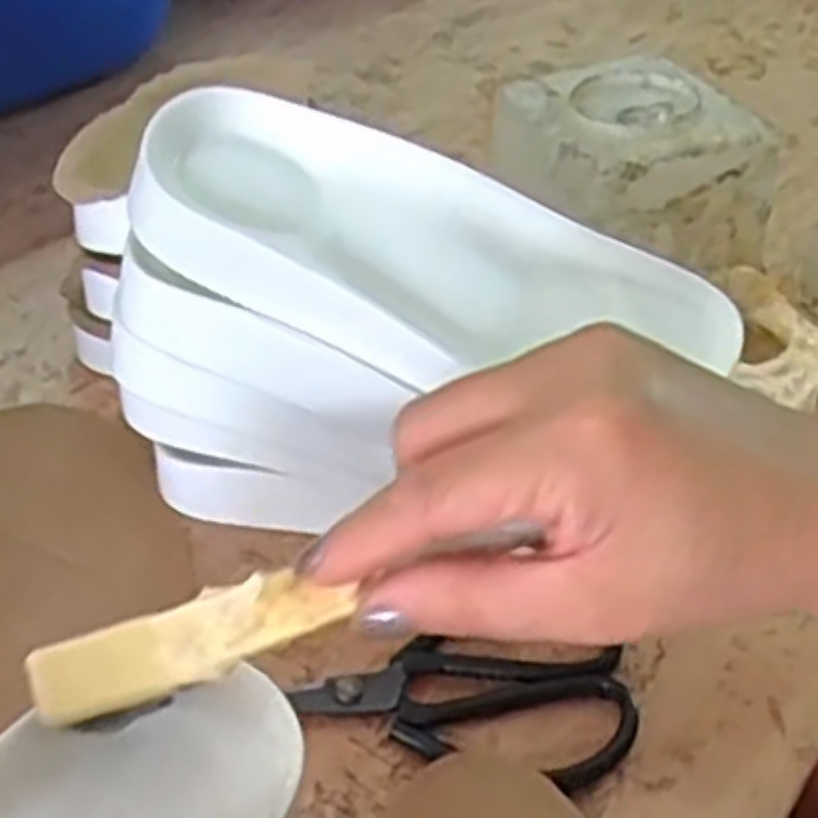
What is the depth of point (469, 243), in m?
0.43
